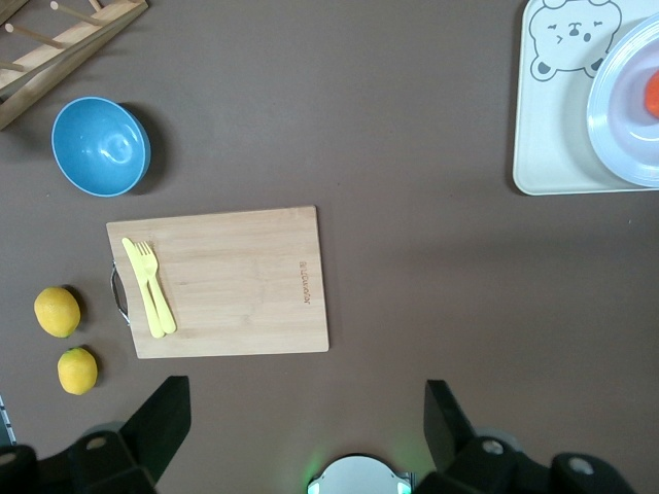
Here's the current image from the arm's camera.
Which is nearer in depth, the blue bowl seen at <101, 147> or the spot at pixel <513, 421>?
the blue bowl seen at <101, 147>
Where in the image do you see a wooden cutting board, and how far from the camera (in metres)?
<221, 280>, 0.63 m
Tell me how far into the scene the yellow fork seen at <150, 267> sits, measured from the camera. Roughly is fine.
0.63 m
